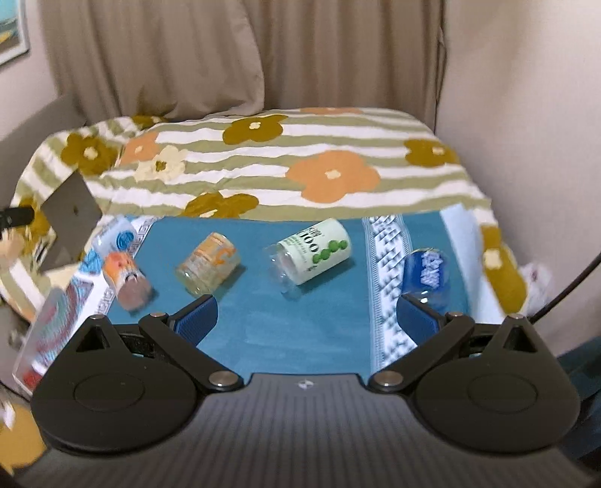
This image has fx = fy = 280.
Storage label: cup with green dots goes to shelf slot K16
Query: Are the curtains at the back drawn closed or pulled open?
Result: The curtains are drawn closed.
Query: What's the range from the camera to the amber cup located at (209, 268)? Roughly is fine.
Result: about 342 mm
Query: Depth estimate for the green-labelled cup located at (314, 253), please. Roughly is fine.
Result: about 347 mm
Query: How far would I have to move to get from the blue mat located at (286, 330) to the blue cup located at (426, 274) in a straight line? Roughly is fine.
Result: about 184 mm
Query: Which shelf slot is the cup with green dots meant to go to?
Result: It is meant to go to shelf slot K16.
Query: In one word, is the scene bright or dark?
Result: Bright
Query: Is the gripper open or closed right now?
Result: It is open.
